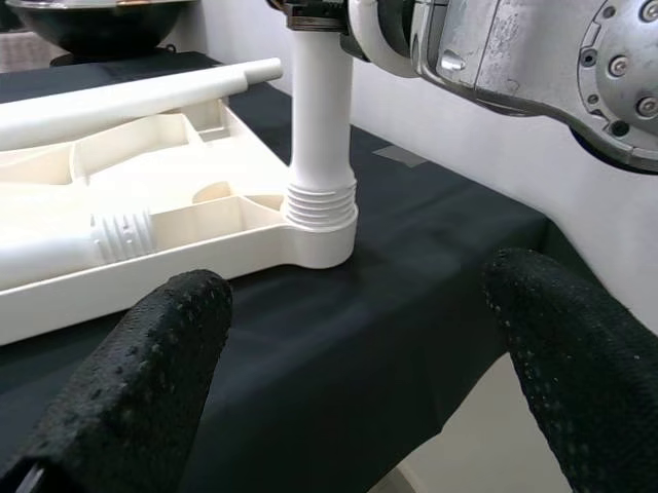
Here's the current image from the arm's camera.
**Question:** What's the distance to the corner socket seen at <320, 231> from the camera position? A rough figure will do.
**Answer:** ~27 centimetres.

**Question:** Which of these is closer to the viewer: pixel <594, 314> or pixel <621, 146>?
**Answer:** Pixel <594, 314>.

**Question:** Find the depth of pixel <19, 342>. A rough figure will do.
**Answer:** ~22 centimetres.

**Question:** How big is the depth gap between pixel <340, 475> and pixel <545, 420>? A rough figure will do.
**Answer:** ~18 centimetres.

